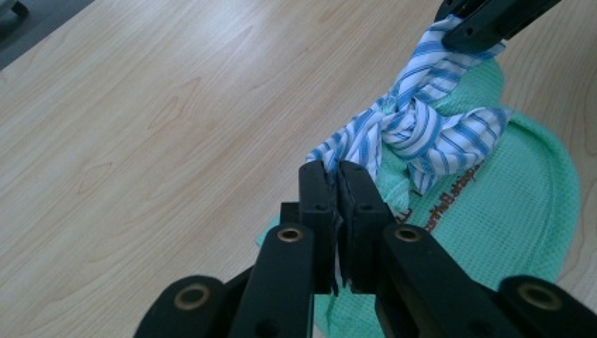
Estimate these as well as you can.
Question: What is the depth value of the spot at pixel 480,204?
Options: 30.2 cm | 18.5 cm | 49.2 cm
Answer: 18.5 cm

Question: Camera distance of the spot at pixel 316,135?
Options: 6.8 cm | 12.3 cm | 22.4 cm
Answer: 22.4 cm

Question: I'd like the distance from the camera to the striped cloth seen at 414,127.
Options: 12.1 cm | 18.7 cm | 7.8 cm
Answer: 12.1 cm

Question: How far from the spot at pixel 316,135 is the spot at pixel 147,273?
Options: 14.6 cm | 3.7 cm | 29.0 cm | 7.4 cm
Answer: 14.6 cm

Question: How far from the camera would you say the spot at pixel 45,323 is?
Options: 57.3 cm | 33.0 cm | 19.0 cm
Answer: 19.0 cm

